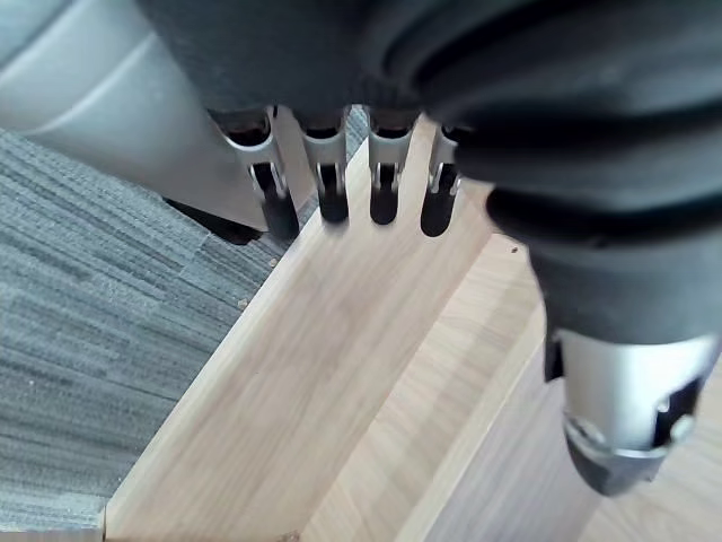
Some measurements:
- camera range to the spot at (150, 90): 0.09 m
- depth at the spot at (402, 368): 0.73 m
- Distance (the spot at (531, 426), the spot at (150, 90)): 0.28 m
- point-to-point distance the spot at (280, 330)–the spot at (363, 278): 0.17 m
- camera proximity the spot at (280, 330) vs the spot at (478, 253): The spot at (280, 330)
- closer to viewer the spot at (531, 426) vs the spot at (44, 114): The spot at (44, 114)
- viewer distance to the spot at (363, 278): 0.62 m
